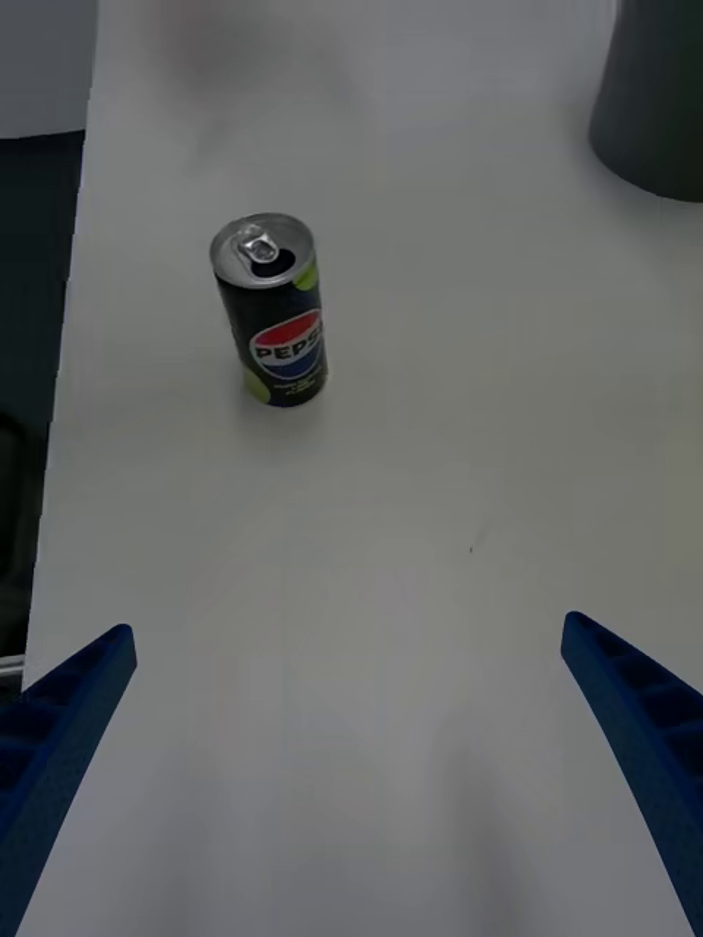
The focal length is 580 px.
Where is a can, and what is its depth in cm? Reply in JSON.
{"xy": [276, 312], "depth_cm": 28.2}
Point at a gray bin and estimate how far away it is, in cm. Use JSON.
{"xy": [652, 103], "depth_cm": 40.7}
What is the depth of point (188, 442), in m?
0.341
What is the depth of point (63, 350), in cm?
37.1
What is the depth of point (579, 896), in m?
0.236
